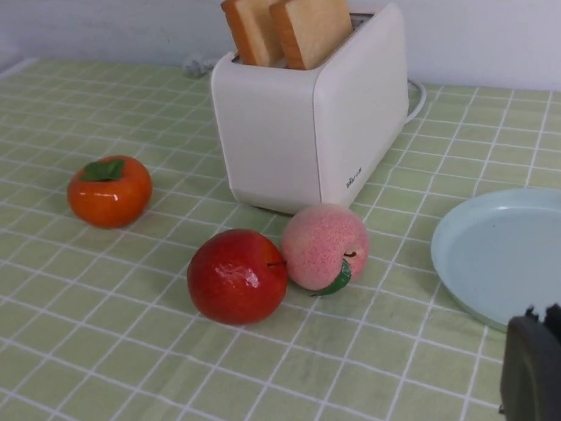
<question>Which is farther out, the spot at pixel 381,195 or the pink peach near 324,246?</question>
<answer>spot at pixel 381,195</answer>
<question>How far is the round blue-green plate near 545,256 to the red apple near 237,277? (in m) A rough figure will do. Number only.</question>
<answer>0.28</answer>
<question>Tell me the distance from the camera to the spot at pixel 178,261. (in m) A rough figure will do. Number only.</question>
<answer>0.57</answer>
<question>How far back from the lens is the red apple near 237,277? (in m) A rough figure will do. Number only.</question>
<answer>0.44</answer>
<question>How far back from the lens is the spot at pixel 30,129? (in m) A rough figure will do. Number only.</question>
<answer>0.89</answer>
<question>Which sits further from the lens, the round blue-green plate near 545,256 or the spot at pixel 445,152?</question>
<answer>spot at pixel 445,152</answer>
